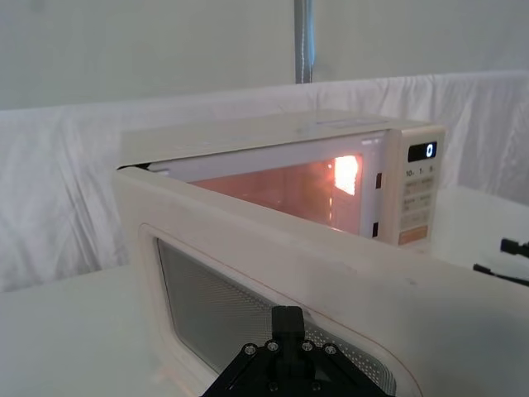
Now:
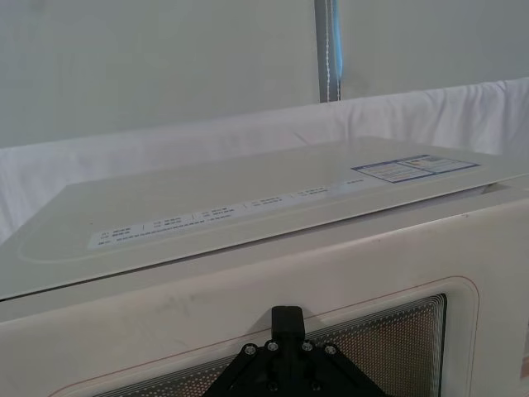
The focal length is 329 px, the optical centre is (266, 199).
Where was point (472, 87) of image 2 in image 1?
[408, 78]
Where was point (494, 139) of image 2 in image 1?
[424, 118]
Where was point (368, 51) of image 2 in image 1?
[335, 45]
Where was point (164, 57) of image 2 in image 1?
[171, 41]
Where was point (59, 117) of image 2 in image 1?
[85, 86]
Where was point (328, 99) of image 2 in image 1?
[302, 81]
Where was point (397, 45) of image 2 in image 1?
[358, 41]
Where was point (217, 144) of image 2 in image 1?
[221, 110]
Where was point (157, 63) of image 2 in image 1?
[166, 45]
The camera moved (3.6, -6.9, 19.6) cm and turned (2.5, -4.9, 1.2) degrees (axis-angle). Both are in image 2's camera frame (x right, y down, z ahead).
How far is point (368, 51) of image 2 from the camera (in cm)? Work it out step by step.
Match in image 1: (335, 45)
Lens distortion: small
Corrected for the turn = (335, 45) rotated by (-2.5, 4.9, -1.2) degrees = (360, 57)
Parallax in x = 360 − 368 = -8 px, too small to triangulate
Estimated depth ≈ 79.7 cm
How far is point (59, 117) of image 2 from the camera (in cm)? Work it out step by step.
Match in image 1: (85, 86)
Lens distortion: small
Corrected for the turn = (85, 86) rotated by (-2.5, 4.9, -1.2) degrees = (120, 109)
Parallax in x = 120 − 59 = 61 px
Pixels from centre = 120 − 266 = -146 px
Depth = (focal length × move right − pixels from centre × move ahead) ÷ parallax = (329 × 3.6 − (-146) × 19.6) ÷ 61 = (1184.4 − (-2861.6)) ÷ 61 = 4046 ÷ 61 = 66.3 cm
